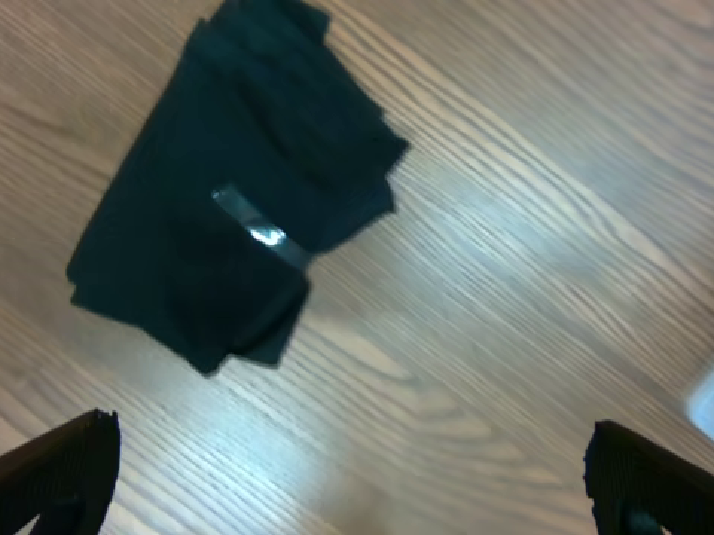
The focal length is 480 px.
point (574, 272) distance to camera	31.0cm.
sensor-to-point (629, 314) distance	31.4cm.
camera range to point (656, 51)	29.0cm.
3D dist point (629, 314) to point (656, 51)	16.2cm.
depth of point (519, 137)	29.8cm.
